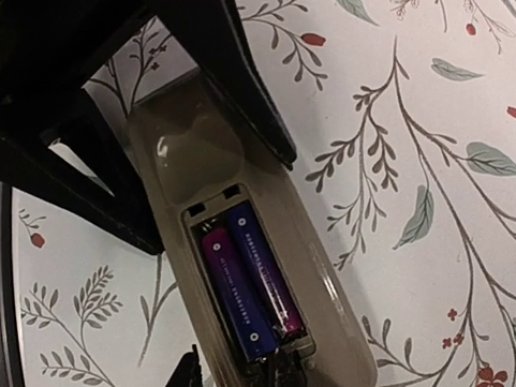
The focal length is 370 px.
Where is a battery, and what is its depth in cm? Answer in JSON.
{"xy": [246, 314], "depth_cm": 9.8}
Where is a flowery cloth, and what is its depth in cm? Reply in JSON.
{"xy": [411, 41], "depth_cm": 15.0}
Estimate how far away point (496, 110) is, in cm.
13.0
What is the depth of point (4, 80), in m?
0.094
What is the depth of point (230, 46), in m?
0.089
